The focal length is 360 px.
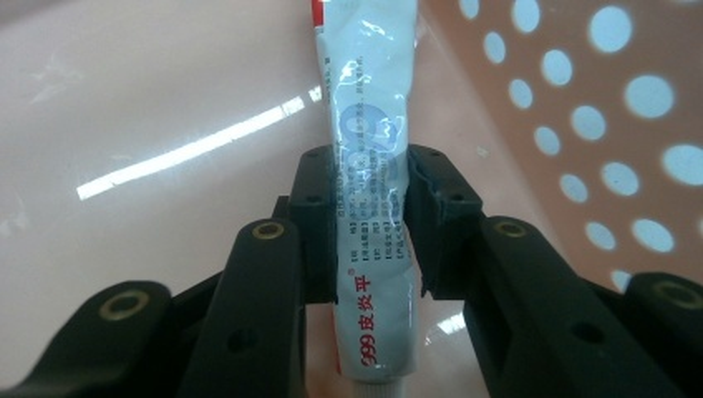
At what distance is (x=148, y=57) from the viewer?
0.12 metres

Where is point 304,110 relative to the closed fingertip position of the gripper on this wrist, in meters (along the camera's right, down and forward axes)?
(-0.020, -0.025, 0.011)

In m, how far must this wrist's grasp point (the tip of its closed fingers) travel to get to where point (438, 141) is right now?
0.03

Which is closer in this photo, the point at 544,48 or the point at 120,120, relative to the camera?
the point at 544,48

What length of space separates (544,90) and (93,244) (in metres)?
0.14

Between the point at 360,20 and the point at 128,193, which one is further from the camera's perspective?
the point at 128,193

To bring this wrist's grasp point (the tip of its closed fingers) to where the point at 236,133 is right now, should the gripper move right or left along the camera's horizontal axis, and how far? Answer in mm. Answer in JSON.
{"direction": "left", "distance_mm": 42}

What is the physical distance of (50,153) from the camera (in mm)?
114

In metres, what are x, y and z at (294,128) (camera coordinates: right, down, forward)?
(-0.019, -0.023, 0.118)

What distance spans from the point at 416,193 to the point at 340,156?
0.02m

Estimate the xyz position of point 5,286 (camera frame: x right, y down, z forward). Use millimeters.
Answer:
(-106, 26, 109)

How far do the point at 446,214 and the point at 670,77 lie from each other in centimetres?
4.7

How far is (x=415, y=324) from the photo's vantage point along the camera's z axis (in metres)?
0.09

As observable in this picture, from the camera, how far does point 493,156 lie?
12.0 centimetres

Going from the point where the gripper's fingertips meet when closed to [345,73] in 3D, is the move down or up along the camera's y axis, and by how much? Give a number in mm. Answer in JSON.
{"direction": "up", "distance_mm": 28}

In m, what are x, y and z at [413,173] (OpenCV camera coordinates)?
(0.016, -0.007, 0.093)

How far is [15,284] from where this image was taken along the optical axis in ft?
0.36

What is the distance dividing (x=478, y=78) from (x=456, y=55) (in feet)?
0.04

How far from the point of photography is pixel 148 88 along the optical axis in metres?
0.12

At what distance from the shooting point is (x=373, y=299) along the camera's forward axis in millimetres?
90

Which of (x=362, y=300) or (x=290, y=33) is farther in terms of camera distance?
(x=290, y=33)

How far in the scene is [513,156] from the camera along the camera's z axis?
11.7 cm

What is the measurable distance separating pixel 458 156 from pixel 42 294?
13.8 cm

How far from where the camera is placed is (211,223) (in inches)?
4.51

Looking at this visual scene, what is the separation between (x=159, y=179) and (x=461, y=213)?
3.67 inches
